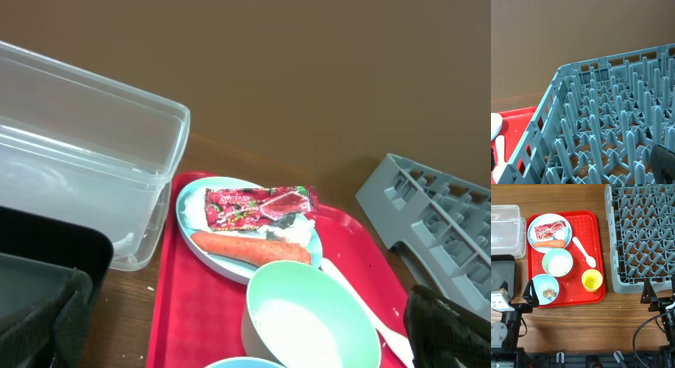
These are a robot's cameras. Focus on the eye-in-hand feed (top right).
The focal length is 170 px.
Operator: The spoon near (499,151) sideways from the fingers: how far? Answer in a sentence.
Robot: Seen from the wrist camera, the spoon near (499,151) is offset from the fingertips by 17.6 centimeters to the left.
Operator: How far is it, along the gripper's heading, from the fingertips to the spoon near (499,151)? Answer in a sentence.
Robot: The spoon near (499,151) lies ahead of the gripper tips, along the gripper axis, by 22.8 centimeters.
